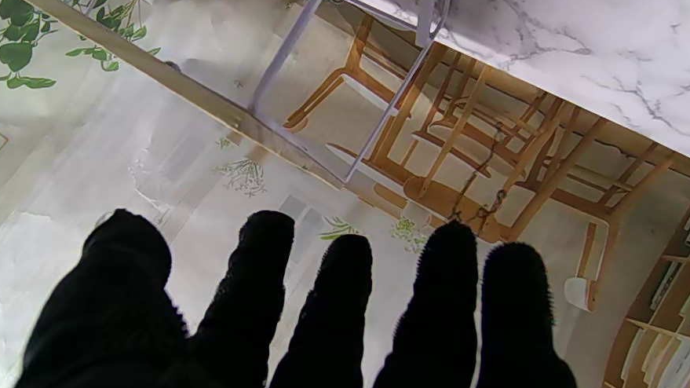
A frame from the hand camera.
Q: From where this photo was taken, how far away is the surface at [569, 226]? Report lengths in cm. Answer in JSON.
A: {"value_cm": 77}
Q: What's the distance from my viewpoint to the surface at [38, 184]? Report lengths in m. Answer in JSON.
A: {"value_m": 0.74}
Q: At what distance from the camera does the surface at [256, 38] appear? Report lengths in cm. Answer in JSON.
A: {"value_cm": 79}
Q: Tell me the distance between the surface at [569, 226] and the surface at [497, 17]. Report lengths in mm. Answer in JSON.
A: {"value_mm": 523}
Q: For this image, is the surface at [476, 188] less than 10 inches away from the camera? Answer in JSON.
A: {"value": false}
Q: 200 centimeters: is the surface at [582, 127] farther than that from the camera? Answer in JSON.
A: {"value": false}
